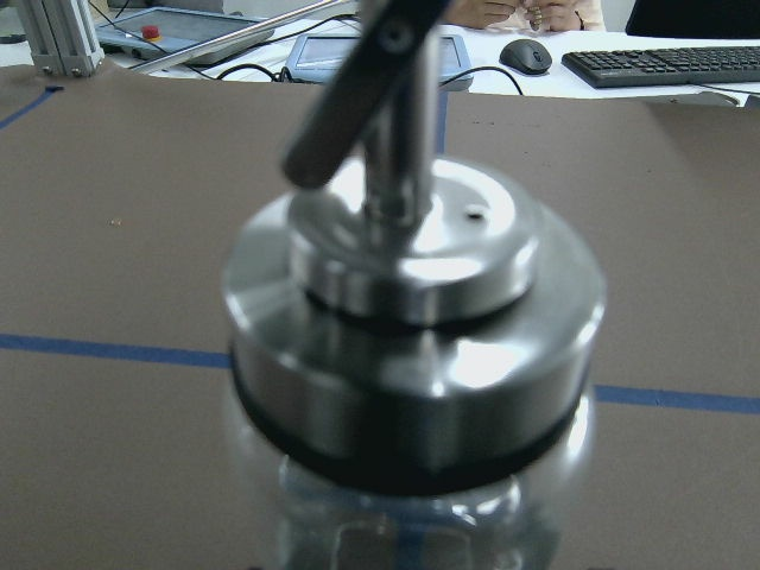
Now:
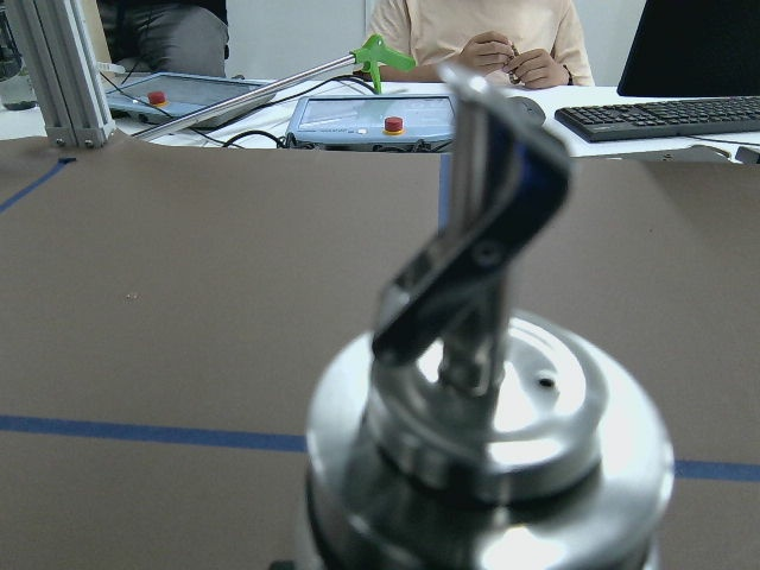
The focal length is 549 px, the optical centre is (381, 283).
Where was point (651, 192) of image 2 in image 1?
[652, 134]
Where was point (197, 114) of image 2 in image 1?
[192, 49]
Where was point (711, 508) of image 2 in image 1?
[686, 435]
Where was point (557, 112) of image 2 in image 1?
[564, 56]
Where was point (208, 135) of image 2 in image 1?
[203, 73]
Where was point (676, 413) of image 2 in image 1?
[658, 346]
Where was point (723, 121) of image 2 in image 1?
[735, 70]
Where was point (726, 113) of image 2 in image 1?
[738, 61]
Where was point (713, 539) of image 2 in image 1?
[684, 464]
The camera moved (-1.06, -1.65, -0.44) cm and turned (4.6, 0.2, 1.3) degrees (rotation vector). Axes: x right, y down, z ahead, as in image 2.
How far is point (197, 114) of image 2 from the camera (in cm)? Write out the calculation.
In image 1: (192, 49)
Lens distortion: small
Corrected for the turn = (192, 49) rotated by (-4.6, -0.2, -1.3) degrees = (191, 103)
Parallax in y = 103 - 114 = -11 px
Pixels from centre = 103 - 283 = -180 px
Depth = (focal length * move down - pixels from centre * move ahead) / parallax = (549 * (-1.65) - (-180) * (-0.44)) / (-11) = (-905.85 - 79.2) / (-11) = -985.05 / (-11) = 89.5 cm
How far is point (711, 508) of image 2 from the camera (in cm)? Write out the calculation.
In image 1: (686, 435)
Lens distortion: small
Corrected for the turn = (686, 435) rotated by (-4.6, -0.2, -1.3) degrees = (695, 476)
Parallax in y = 476 - 508 = -32 px
Pixels from centre = 476 - 283 = 193 px
Depth = (focal length * move down - pixels from centre * move ahead) / parallax = (549 * (-1.65) - 193 * (-0.44)) / (-32) = (-905.85 - (-84.92)) / (-32) = -820.93 / (-32) = 25.7 cm
